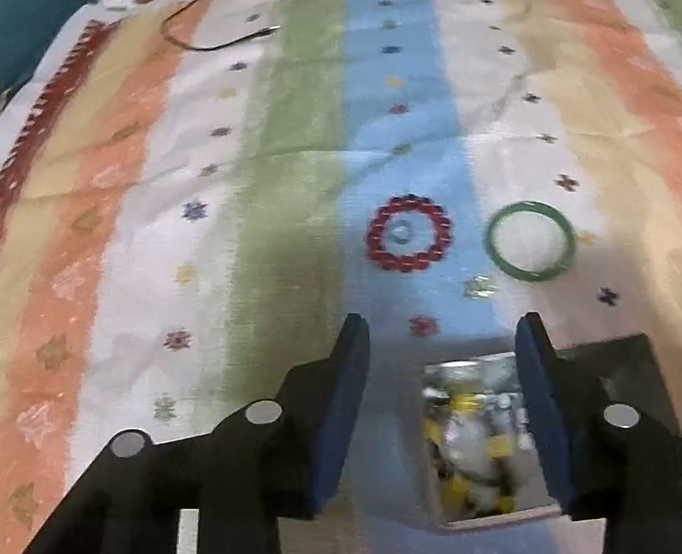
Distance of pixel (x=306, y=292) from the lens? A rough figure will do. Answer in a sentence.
I'd say 14 inches.
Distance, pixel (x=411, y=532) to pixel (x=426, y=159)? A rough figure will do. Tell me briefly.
Looks like 12 inches.
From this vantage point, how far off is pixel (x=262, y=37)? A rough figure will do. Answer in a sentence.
It's roughly 21 inches from the lens.
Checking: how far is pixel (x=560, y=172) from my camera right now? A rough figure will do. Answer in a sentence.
The depth is 15 inches.
